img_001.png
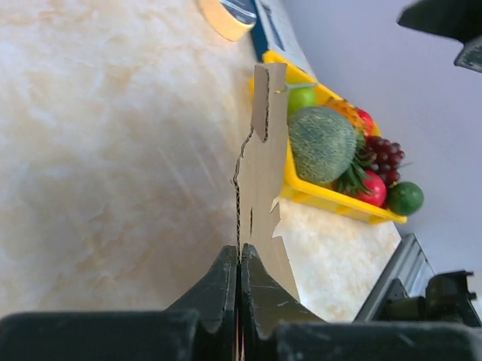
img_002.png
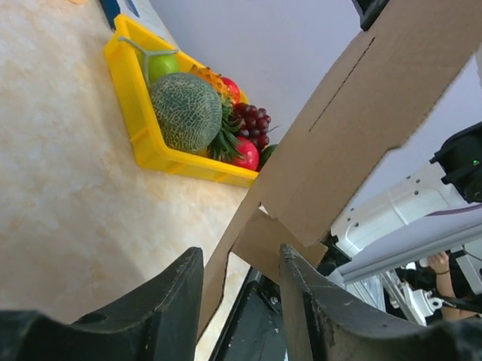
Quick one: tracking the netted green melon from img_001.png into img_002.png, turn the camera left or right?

left

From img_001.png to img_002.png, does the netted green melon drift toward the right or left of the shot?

left

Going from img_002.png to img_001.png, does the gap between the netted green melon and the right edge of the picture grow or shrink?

shrink

